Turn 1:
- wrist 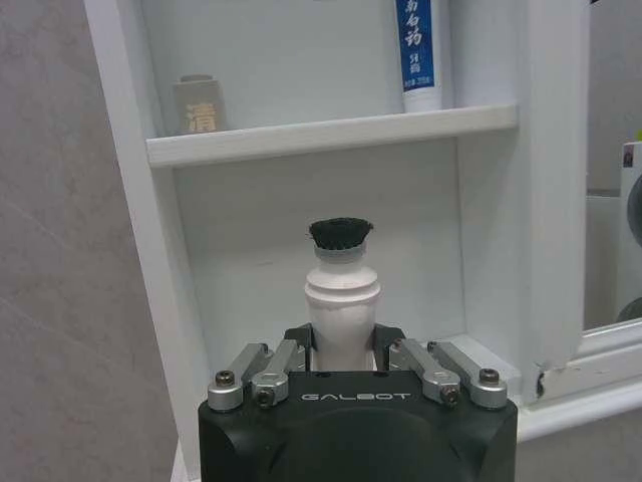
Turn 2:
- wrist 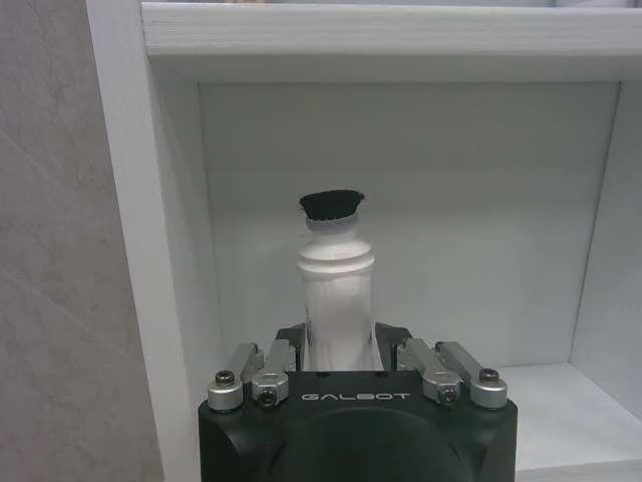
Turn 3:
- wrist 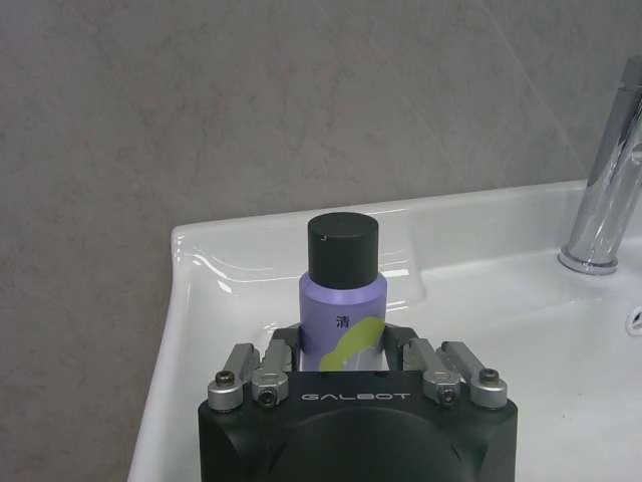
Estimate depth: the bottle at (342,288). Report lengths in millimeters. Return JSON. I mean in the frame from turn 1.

{"result_mm": 181}

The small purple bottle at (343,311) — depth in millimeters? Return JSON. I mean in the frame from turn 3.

{"result_mm": 178}

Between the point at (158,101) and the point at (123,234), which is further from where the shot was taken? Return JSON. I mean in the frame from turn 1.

{"result": "point at (123,234)"}

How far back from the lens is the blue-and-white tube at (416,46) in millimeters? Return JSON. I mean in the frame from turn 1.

{"result_mm": 326}

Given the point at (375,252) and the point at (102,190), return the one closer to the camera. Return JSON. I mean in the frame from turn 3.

{"result": "point at (375,252)"}

